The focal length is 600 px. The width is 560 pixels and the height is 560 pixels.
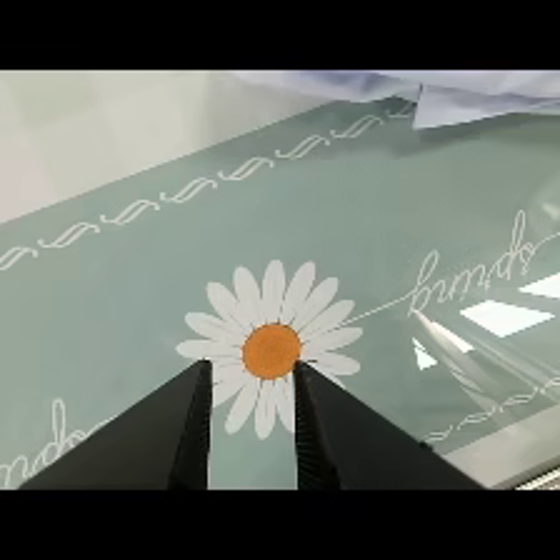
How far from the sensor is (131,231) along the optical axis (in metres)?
0.33

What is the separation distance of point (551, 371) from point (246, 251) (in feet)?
0.81

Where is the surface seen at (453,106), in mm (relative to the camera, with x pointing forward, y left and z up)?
(354, -114, 108)

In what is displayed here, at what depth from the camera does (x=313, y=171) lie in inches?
13.52

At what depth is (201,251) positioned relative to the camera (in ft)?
1.12

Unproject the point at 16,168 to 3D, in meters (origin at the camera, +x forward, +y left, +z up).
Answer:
(0.304, 0.124, 0.061)

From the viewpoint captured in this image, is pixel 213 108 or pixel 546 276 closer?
pixel 213 108

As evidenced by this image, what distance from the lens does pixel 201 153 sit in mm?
325

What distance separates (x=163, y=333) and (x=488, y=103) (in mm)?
237

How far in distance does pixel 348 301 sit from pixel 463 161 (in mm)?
110

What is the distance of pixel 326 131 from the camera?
1.111 feet

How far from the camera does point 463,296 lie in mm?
395

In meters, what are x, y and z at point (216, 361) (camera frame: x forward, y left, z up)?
(0.363, 0.027, -0.043)

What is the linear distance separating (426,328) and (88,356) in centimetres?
21.4

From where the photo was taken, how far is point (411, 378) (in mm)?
405

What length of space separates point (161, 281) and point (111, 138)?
8.2 cm

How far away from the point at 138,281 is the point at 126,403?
7.6 cm

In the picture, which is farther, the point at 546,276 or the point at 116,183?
the point at 546,276

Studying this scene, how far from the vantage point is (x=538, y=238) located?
39.6 cm

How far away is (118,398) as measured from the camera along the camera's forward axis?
0.35 m
